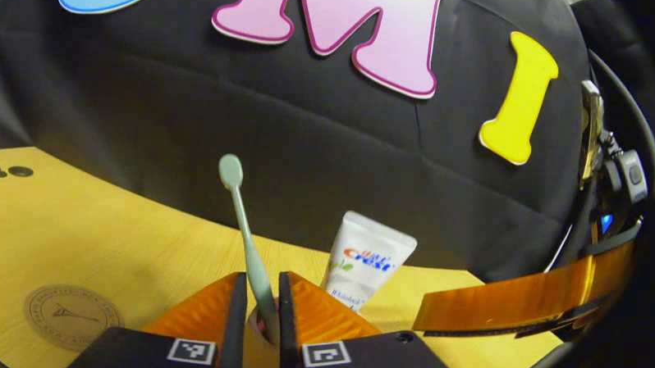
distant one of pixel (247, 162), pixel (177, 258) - pixel (247, 162)
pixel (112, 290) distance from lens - 0.180 meters
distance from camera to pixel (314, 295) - 0.122 meters
